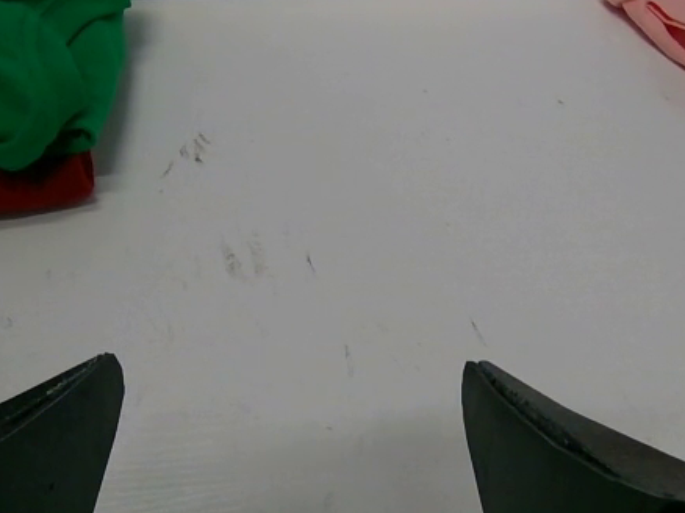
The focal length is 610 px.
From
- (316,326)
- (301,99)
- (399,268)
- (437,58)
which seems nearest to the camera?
(316,326)

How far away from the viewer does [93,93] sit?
1.036 ft

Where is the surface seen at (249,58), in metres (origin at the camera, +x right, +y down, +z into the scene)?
(-0.063, -0.132, 0.418)

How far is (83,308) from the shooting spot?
0.895 ft

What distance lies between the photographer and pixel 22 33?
29.6 centimetres

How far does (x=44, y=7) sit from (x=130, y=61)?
0.074m

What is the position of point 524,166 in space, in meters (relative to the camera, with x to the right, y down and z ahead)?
(0.108, -0.053, 0.373)

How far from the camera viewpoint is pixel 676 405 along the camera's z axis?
0.274m

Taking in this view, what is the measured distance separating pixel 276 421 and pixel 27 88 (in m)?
0.187

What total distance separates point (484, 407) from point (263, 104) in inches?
11.61

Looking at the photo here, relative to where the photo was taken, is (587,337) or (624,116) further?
(624,116)

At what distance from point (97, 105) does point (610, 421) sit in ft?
0.946

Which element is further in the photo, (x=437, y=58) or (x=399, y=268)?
(x=437, y=58)

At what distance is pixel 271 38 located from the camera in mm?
436

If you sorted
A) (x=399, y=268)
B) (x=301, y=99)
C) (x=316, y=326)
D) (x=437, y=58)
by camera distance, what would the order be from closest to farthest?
(x=316, y=326) → (x=399, y=268) → (x=301, y=99) → (x=437, y=58)

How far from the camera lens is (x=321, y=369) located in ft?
0.872

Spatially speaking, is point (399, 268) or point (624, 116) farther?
point (624, 116)

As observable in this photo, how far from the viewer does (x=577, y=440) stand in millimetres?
93

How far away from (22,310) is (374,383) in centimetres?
16.2

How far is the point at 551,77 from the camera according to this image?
44.1cm

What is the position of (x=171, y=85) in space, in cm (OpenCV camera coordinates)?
(-10.9, -10.8, 39.0)

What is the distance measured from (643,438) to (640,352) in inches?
1.80

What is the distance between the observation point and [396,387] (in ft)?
0.866
